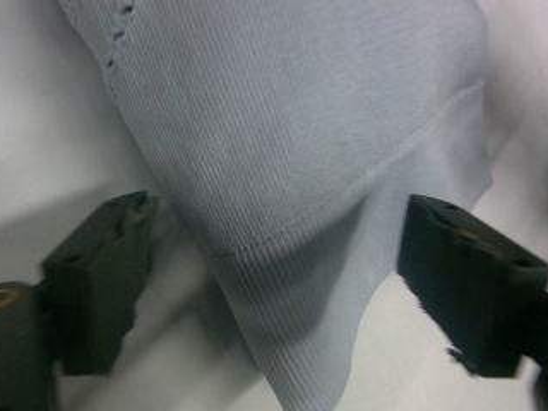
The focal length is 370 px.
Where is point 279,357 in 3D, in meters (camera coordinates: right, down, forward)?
(0.001, 0.034, 0.083)

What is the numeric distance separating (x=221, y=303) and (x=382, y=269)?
0.052 meters

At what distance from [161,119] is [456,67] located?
103 mm

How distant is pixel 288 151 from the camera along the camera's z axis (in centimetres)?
7.5

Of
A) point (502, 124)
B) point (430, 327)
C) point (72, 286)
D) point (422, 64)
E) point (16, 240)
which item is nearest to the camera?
point (72, 286)

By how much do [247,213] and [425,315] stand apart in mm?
133

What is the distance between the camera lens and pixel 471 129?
15.3 centimetres

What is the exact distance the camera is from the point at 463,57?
132 mm

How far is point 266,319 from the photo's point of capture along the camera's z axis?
0.080m

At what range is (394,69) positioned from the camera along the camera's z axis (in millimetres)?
104

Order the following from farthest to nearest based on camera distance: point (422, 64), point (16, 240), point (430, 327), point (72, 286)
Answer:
point (430, 327) > point (422, 64) > point (16, 240) > point (72, 286)

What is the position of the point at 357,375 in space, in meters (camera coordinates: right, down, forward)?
(0.032, 0.066, 0.147)

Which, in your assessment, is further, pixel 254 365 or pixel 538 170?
pixel 538 170

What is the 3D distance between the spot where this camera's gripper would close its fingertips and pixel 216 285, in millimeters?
27

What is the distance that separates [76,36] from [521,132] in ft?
0.846

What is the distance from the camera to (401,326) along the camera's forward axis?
0.164 meters

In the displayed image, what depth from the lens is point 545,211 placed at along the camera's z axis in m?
0.249

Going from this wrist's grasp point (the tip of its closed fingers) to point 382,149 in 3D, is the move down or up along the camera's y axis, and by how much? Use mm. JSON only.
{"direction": "up", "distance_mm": 23}

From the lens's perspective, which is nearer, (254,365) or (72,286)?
(72,286)

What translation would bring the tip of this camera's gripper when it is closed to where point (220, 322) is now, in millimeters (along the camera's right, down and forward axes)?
(-17, 30, 5)

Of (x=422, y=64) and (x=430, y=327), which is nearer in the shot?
(x=422, y=64)

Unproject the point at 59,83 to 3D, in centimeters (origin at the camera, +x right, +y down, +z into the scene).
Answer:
(-6.3, -3.6, 10.3)

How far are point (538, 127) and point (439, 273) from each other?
23.4 centimetres

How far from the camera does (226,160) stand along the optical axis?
0.071 metres

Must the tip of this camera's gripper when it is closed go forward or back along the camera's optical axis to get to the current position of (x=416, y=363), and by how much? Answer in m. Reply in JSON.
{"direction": "forward", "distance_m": 0.052}

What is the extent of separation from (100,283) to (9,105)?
6.7cm

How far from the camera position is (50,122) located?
0.100 m
